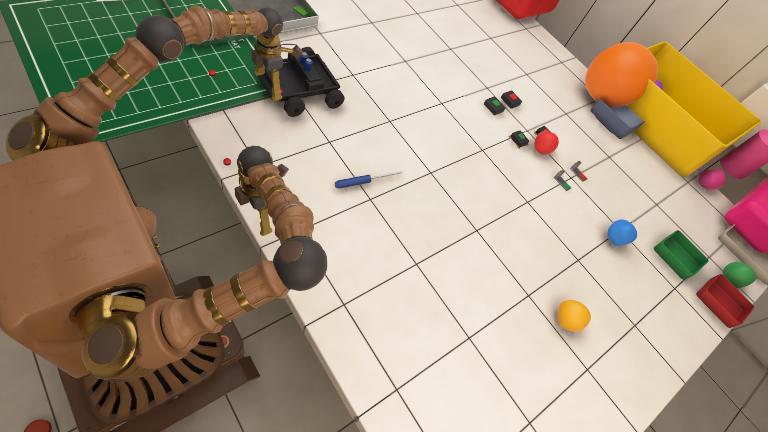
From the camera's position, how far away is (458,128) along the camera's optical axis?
1.597m

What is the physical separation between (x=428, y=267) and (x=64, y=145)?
0.918 meters

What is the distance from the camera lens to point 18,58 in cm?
219.4

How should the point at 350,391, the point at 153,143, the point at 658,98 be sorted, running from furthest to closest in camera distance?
the point at 153,143 > the point at 658,98 > the point at 350,391

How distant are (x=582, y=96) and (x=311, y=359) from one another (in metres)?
1.622

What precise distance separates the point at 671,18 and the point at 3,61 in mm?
3275

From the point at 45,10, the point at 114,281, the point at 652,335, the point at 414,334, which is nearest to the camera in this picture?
the point at 114,281

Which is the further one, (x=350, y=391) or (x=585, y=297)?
(x=585, y=297)

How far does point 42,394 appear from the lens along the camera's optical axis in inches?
58.68

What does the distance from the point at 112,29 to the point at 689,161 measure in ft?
7.149

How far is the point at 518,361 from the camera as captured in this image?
116.9 cm

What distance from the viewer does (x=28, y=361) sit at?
1.531 metres

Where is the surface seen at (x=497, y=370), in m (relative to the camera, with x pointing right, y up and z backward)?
(0.302, -0.411, -1.141)

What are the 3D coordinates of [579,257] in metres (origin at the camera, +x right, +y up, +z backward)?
(0.642, -0.136, -1.409)

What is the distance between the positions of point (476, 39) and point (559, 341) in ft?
4.435

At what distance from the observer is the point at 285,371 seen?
1.713 m

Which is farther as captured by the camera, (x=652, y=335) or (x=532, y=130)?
(x=532, y=130)

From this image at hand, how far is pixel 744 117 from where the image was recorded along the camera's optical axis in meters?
1.786

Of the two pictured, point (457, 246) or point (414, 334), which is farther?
point (457, 246)

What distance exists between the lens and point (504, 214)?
1431mm

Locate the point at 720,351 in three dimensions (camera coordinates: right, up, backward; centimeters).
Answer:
(177.3, -71.4, -226.3)

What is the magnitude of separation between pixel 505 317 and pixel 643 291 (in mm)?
526

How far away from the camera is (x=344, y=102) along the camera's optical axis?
152.9cm
